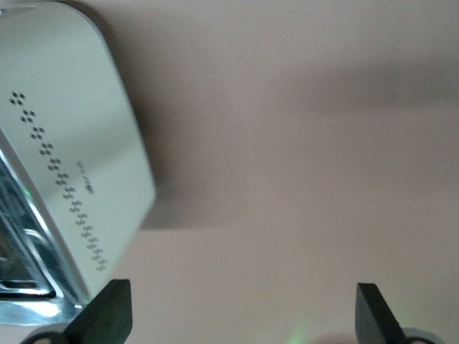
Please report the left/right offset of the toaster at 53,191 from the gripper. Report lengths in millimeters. Probably 147 millimeters to the left.
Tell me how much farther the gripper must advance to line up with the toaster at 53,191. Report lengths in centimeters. The toaster at 53,191 is 11.7 centimeters ahead.
